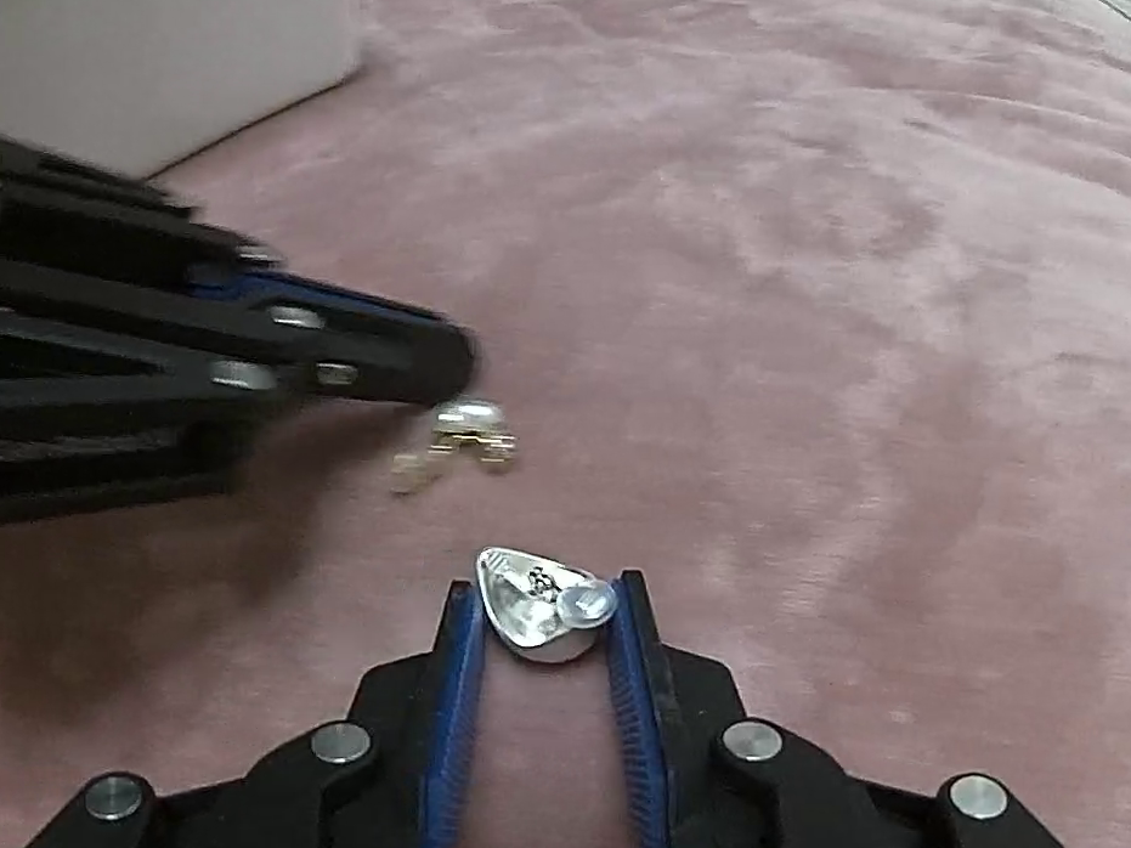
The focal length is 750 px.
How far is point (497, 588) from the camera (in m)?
0.123
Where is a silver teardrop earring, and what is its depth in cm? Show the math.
Pixel: (544, 618)
Opposite edges: (480, 590), (599, 630)
Span in pixels = √((599 - 480)² + (630 - 590)²) = 126 px
Physical span ≈ 2.1 cm
Distance from the camera = focal length × physical span / span in pixels = 750 × 2.1 / 126 = 12.5 cm
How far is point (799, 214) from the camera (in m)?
0.202
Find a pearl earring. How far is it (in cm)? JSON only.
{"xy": [459, 440], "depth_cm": 15.1}
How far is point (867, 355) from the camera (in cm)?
16.3
